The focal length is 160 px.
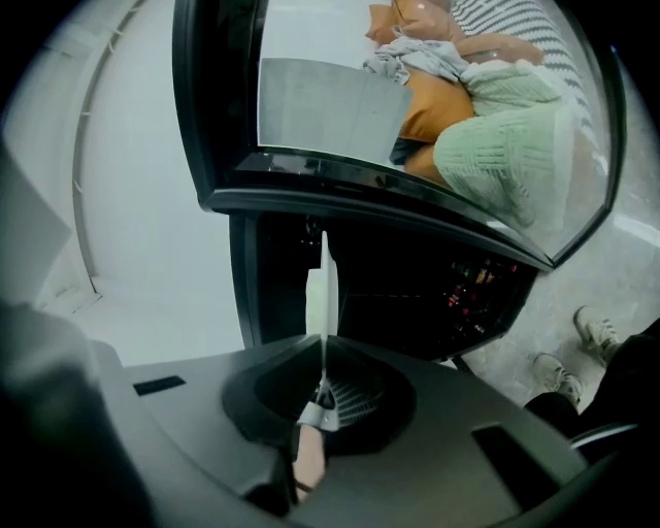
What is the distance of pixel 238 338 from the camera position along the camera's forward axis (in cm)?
70.1

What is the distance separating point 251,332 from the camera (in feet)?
0.81
